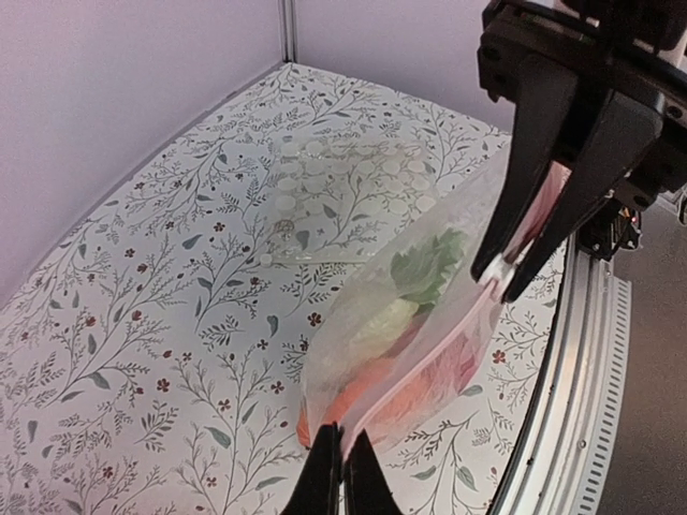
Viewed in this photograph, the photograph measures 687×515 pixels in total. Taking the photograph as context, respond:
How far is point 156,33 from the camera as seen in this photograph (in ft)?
1.652

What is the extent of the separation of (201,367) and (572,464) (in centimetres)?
45.0

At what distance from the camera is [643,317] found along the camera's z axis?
1.399ft

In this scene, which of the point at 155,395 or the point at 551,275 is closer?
the point at 155,395

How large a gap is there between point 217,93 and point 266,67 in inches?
6.89

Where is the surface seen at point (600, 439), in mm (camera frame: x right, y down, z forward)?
(319, 228, 330)

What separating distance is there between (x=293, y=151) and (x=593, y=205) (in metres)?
0.558

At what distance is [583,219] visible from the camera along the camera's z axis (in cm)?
10.1

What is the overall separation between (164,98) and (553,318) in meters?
0.743

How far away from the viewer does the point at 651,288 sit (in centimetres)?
45.6

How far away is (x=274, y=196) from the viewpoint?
0.543 metres

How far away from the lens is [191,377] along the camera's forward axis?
0.380 metres

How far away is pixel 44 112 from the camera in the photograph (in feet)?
1.282

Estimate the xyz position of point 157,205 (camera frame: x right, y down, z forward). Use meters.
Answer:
(-0.291, -0.076, 0.532)

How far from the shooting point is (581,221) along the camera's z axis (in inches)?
4.02

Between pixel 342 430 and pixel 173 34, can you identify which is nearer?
pixel 342 430

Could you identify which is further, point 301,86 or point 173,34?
point 301,86
